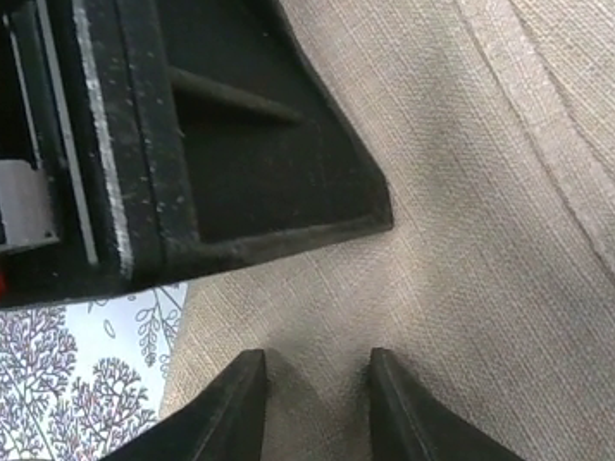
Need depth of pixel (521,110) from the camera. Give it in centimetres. Seen from the camera, pixel (521,110) lies at a depth of 13.4 cm.
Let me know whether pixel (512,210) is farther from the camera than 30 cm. No.
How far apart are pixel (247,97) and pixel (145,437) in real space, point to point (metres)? A string stretched from pixel (247,97) to pixel (145,437) would measure 0.052 m.
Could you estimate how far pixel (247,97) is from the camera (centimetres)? Measured from the camera, pixel (247,97) is 10.5 cm away.
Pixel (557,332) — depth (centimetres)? The distance from the camera to pixel (557,332) is 12.9 cm.
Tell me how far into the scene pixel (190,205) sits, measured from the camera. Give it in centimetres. The z-distance from the camera to pixel (190,205) is 7.7 cm.
